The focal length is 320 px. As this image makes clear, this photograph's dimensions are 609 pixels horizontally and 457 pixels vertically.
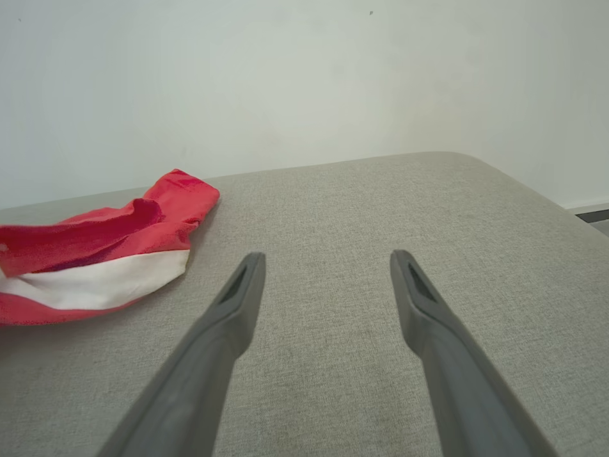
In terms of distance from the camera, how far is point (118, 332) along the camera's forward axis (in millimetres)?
230

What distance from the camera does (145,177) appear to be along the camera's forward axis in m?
0.653

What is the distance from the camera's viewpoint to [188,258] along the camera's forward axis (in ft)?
0.944

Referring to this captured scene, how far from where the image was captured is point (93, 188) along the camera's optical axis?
0.654m

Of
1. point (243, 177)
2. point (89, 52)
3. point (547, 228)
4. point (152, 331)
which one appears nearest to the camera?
point (152, 331)

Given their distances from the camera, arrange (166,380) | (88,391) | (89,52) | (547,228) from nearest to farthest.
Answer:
(166,380)
(88,391)
(547,228)
(89,52)

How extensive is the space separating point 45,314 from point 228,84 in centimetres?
48.7

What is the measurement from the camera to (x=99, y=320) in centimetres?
24.1

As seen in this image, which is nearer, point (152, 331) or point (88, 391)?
point (88, 391)

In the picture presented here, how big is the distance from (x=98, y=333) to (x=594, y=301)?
0.354 metres

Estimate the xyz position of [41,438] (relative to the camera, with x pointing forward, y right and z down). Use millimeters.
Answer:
(179, -145, 116)

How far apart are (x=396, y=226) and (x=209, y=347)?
0.828 feet

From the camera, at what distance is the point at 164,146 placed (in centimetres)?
62.6

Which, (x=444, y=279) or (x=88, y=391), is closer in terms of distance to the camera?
(x=88, y=391)

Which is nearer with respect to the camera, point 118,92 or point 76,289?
point 76,289

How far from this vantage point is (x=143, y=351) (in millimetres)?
216

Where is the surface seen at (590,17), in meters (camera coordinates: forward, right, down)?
(0.555, 0.578, -0.431)

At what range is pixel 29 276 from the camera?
21.4cm

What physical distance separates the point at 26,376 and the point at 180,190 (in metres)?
0.200

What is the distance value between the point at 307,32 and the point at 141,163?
15.67 inches

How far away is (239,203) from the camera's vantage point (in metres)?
0.371

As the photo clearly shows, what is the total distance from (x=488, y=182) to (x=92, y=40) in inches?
25.45

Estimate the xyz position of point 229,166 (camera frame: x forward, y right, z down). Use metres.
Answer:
(0.657, -0.150, -0.126)
